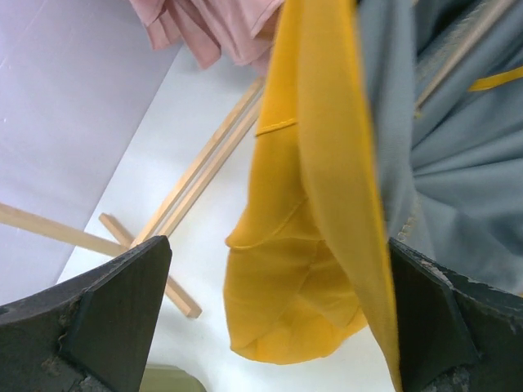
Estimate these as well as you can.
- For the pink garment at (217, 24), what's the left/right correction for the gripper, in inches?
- left by 2.4 in
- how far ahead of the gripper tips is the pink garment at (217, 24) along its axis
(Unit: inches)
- about 12.7 in
